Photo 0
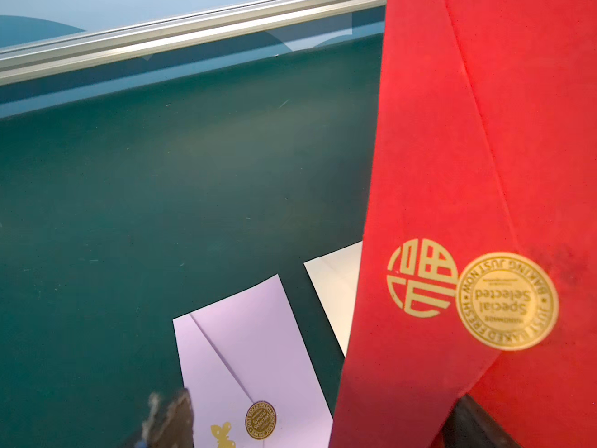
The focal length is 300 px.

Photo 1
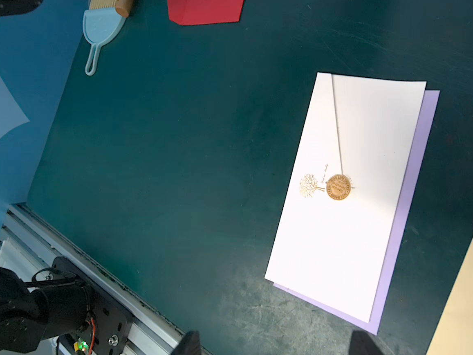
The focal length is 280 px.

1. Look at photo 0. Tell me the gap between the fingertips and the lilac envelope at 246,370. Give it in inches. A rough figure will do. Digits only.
8
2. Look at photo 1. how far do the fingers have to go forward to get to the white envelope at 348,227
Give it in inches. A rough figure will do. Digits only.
7
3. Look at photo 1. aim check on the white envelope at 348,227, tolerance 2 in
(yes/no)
No.
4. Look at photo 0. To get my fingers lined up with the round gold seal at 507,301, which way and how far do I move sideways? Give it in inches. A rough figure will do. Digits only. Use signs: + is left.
-2
